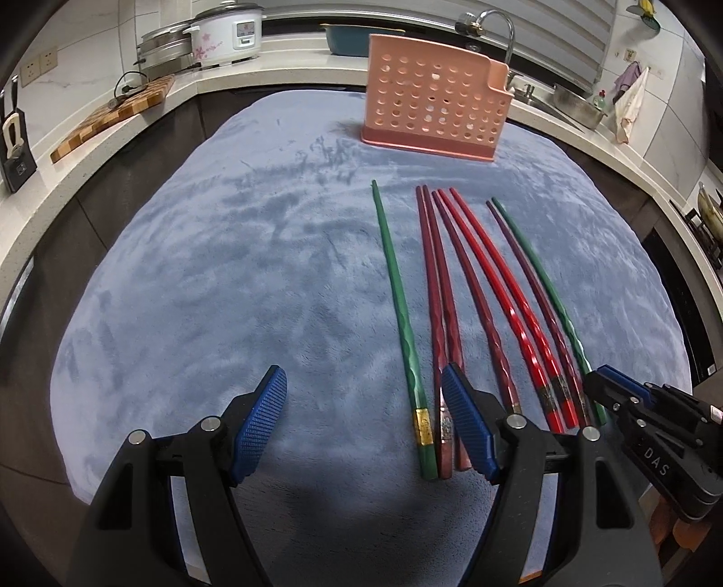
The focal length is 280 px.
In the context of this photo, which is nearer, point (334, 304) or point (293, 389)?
point (293, 389)

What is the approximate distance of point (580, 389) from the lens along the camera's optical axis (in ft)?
0.470

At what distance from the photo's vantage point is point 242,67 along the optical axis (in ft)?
1.649

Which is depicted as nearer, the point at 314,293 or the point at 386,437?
the point at 386,437

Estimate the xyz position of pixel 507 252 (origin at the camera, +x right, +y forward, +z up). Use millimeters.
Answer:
(125, 215, 35)

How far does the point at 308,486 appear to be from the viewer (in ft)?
0.357

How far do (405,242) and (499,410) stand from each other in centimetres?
14.9

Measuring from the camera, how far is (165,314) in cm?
15.0

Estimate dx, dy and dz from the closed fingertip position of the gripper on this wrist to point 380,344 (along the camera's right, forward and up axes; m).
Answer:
(0.011, 0.027, 0.005)

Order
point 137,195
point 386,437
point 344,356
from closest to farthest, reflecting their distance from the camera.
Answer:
point 386,437 < point 344,356 < point 137,195

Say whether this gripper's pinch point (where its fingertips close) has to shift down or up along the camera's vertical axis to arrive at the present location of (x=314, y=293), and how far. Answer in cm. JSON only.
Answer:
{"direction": "up", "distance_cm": 3.5}

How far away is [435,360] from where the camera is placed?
0.504 feet

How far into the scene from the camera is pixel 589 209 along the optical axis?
0.281 m

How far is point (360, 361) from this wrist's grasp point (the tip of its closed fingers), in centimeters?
2.0

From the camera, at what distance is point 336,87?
49.8cm

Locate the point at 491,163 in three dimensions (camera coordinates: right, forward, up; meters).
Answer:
(0.173, 0.314, 0.174)

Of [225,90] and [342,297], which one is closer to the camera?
[342,297]

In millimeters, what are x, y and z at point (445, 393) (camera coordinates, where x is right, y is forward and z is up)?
(37, 113, -44)

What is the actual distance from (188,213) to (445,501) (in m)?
0.284

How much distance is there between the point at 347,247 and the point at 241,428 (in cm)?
14.6

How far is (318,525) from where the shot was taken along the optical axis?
0.097 meters

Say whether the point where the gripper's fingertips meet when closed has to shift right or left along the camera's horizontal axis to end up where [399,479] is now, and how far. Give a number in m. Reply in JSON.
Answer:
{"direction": "right", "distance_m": 0.019}

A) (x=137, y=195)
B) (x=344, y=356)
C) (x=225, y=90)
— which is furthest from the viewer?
(x=225, y=90)

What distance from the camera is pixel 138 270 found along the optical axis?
6.44 inches

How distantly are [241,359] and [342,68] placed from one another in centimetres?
62.3

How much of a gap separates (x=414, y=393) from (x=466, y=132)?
0.311 metres

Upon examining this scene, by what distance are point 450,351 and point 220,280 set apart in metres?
0.154
